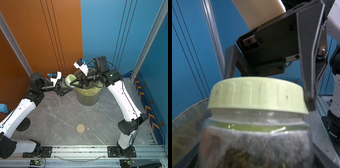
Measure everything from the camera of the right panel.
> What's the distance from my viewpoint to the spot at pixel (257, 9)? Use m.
The camera is 0.107 m from the spot at pixel (257, 9).
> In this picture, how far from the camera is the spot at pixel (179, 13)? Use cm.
The camera is 48.3 cm from the spot at pixel (179, 13).
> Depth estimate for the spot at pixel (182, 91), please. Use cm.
It's roughly 51.4 cm from the lens.
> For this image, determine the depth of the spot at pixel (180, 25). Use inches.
Approximately 19.5 in.
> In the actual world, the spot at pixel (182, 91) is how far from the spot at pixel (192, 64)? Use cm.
That's roughly 15.8 cm.
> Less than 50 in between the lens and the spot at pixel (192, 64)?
Yes.
